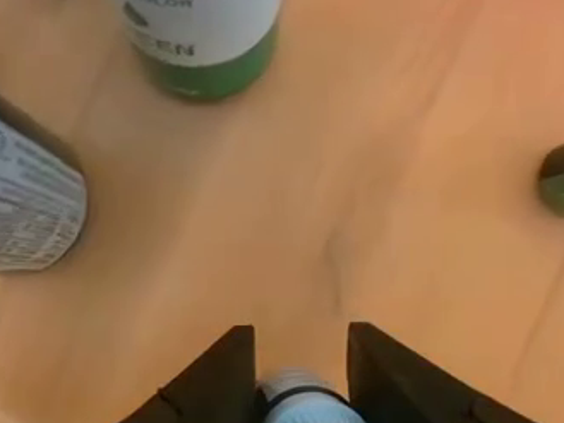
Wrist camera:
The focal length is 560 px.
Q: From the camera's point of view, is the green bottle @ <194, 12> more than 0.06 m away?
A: yes
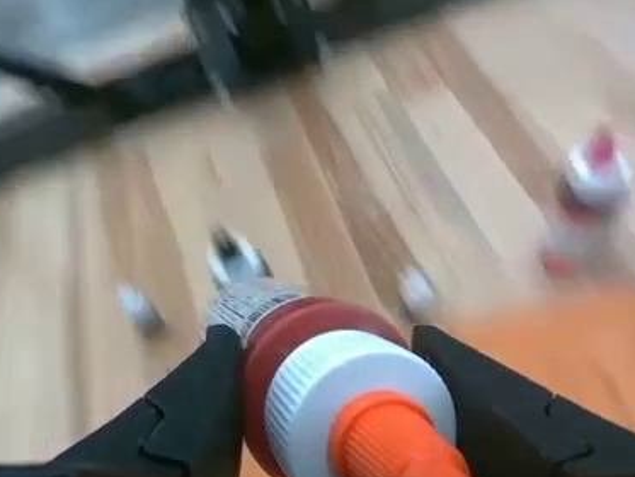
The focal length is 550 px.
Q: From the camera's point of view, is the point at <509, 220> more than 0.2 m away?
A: yes
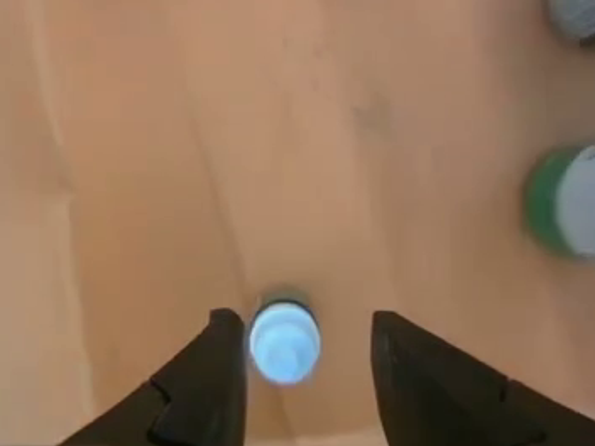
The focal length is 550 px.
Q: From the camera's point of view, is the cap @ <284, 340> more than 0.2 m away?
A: no
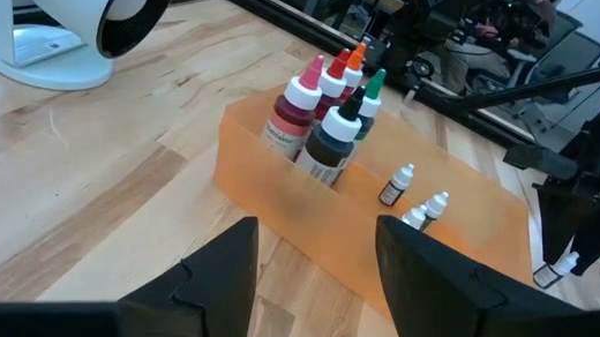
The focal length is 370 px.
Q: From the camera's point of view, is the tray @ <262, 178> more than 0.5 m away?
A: no
